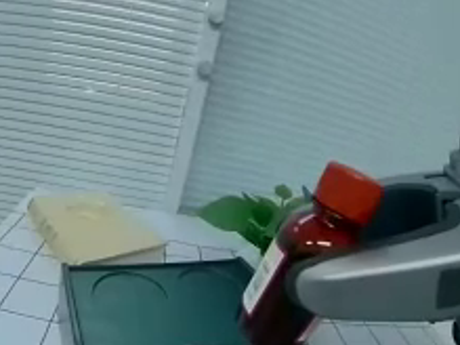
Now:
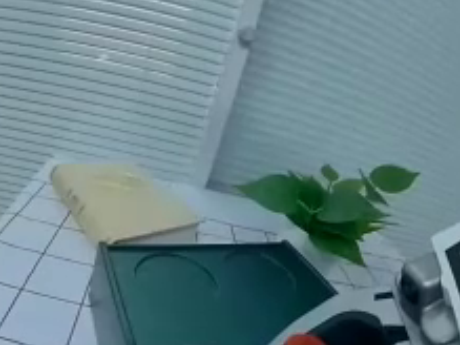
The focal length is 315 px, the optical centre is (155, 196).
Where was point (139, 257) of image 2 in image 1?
[98, 276]
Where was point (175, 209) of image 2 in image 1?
[142, 233]
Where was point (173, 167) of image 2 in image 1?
[145, 194]
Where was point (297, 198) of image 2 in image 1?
[248, 217]
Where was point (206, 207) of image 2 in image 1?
[173, 230]
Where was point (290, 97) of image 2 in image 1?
[253, 123]
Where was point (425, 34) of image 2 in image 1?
[381, 53]
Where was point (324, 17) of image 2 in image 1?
[280, 46]
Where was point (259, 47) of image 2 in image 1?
[218, 78]
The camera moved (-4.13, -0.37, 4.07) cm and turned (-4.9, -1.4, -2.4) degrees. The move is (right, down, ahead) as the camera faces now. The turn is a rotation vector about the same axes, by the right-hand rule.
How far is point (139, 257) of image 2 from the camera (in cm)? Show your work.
Same point in image 1: (98, 276)
Lens distortion: small
Corrected for the turn = (98, 276) rotated by (4.9, 1.4, 2.4) degrees = (104, 245)
Parallax in x = 104 - 139 = -35 px
Pixels from centre = 104 - 155 = -51 px
Depth = (focal length × move right - pixels from centre × move ahead) / parallax = (315 × (-4.13) - (-51) × 4.07) / (-35) = (-1300.95 - (-207.57)) / (-35) = -1093.38 / (-35) = 31.2 cm
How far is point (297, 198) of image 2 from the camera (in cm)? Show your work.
Same point in image 1: (248, 217)
Lens distortion: too large to triangulate
Depth ≈ 39.2 cm
